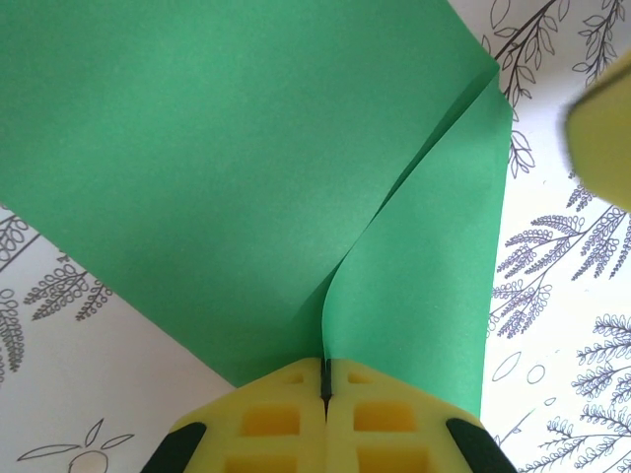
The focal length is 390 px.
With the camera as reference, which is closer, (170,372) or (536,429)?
(170,372)

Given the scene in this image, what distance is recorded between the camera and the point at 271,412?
0.071 m

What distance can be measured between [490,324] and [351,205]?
0.053 metres

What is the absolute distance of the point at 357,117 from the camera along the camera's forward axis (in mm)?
85

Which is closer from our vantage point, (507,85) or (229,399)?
(229,399)

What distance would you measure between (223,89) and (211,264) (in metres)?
0.037

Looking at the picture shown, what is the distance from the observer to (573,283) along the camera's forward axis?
11.0cm

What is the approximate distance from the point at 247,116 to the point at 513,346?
94 millimetres

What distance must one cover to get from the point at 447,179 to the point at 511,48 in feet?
0.117

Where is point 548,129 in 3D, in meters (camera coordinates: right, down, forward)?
(0.060, -0.028, 0.099)

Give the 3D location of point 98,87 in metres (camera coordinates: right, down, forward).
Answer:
(-0.042, -0.029, 0.073)

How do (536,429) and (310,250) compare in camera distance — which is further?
(536,429)

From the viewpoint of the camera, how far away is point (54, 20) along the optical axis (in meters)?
0.069

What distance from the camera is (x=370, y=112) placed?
0.282 feet

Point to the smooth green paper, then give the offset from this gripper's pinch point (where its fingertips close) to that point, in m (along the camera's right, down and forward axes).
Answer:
(247, 149), offset (-0.017, -0.053, -0.013)

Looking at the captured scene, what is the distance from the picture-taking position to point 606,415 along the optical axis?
4.85 inches

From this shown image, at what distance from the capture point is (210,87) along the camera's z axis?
7.7cm

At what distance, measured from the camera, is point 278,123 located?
82mm
